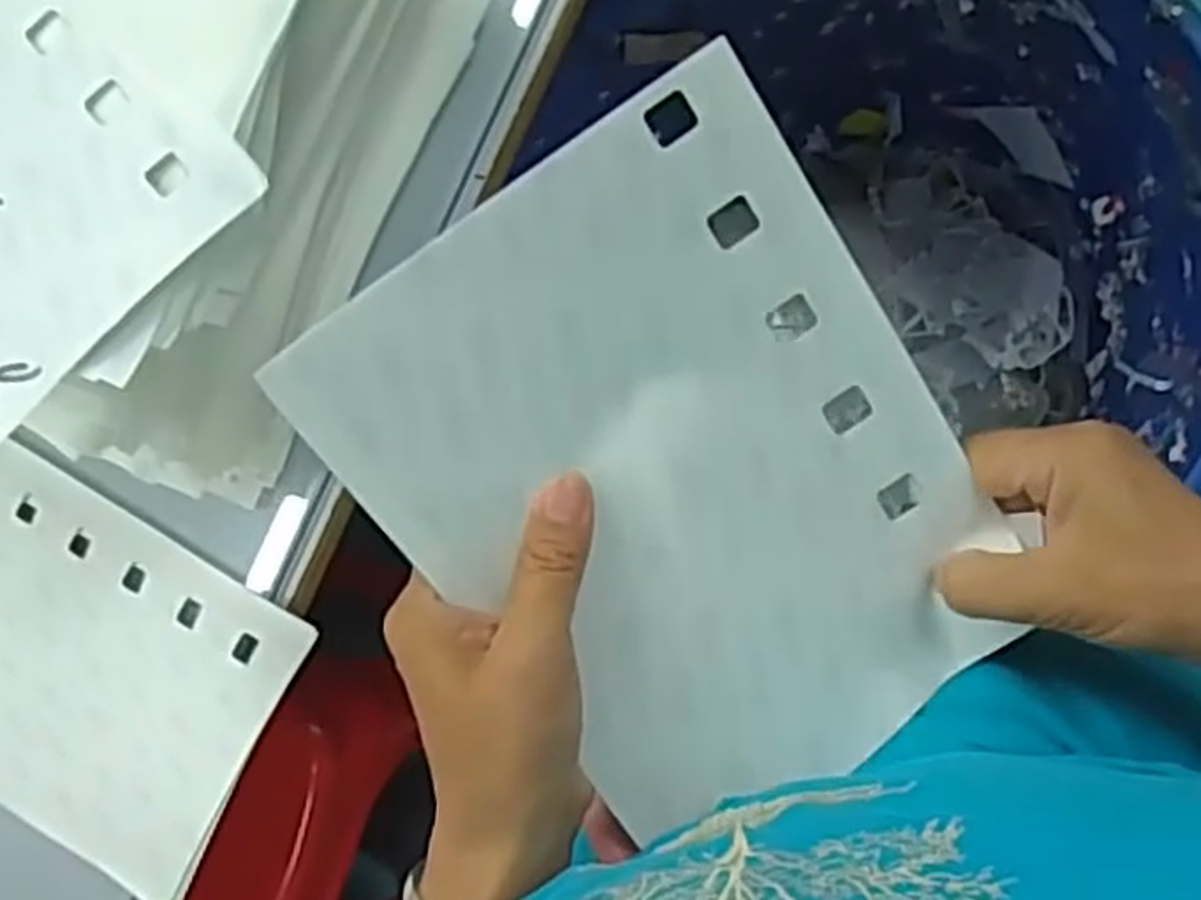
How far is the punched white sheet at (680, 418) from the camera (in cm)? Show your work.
Endpoints: (490, 197), (885, 746)
Actual size ≈ 22.0 cm
Apparent size = √((885 − 490)² + (746 − 197)²) = 676 px
Focal length ≈ 1130 px
Depth = focal length × actual size ÷ apparent size = 1130 × 22.0 ÷ 676 = 36.8 cm
